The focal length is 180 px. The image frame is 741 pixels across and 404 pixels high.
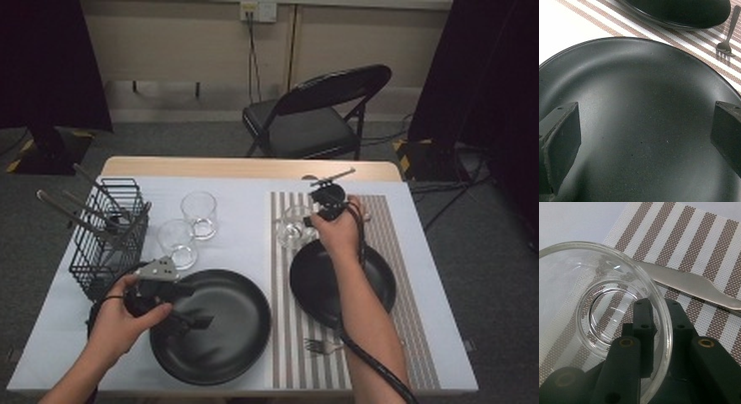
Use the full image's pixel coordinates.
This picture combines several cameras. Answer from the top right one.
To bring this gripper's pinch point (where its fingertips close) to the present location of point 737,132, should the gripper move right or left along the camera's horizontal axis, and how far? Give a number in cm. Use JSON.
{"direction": "right", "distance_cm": 4.0}

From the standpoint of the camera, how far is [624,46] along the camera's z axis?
187mm

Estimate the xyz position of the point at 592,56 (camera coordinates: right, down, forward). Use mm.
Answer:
(-46, -43, 173)

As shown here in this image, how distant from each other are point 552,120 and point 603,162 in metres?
0.075

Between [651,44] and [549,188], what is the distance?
0.541ft

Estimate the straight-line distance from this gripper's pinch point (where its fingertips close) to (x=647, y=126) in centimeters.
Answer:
5.3

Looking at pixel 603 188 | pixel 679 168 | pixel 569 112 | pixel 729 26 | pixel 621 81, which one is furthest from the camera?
pixel 729 26

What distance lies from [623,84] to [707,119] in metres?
0.088

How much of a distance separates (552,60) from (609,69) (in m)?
0.053

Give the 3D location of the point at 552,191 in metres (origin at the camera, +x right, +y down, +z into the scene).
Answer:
(-0.033, 0.034, 0.067)

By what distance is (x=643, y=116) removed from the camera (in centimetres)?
16.9

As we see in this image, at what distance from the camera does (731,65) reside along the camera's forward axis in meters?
0.268

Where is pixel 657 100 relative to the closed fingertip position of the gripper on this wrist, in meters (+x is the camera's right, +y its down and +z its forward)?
(0.014, -0.008, 0.067)

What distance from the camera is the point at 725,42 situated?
29.4 centimetres

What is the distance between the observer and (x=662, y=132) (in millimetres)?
165

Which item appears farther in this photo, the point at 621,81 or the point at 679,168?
the point at 621,81

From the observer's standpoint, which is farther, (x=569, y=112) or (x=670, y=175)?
(x=670, y=175)

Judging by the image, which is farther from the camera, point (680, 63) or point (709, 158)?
point (680, 63)

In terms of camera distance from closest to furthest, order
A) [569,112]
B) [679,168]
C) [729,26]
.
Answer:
[569,112] < [679,168] < [729,26]

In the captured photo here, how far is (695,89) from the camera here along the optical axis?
0.194m

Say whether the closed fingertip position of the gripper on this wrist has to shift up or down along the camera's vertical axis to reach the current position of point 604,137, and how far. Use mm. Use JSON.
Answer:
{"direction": "down", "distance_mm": 23}

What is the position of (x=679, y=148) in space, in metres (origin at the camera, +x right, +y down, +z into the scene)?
(0.034, 0.042, 0.162)

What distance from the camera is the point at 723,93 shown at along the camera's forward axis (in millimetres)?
189

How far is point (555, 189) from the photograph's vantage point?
6.8cm

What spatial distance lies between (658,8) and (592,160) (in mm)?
245

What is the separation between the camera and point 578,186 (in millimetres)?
125

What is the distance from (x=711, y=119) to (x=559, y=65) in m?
0.151
